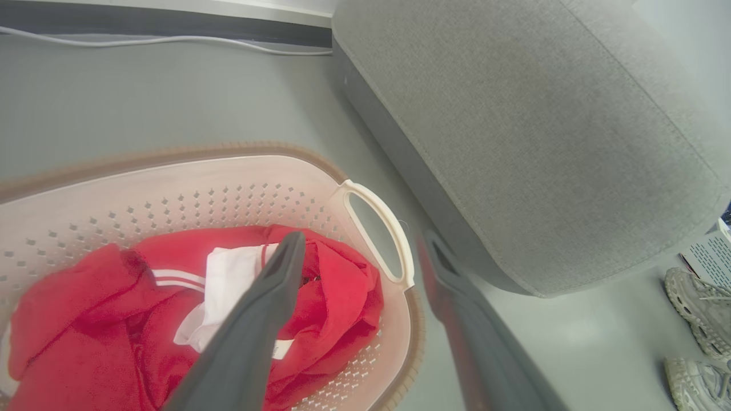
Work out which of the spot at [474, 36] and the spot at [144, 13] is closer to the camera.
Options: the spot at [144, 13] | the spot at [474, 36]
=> the spot at [474, 36]
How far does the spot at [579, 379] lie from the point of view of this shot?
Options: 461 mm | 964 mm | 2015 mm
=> 461 mm
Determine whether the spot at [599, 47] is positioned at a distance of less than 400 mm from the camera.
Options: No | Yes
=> Yes
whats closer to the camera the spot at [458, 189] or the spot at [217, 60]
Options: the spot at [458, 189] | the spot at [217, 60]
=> the spot at [458, 189]
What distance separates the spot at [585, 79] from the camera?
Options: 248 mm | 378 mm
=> 248 mm
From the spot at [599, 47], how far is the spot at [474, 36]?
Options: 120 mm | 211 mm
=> 120 mm
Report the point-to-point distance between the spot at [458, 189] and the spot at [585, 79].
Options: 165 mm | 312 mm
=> 165 mm
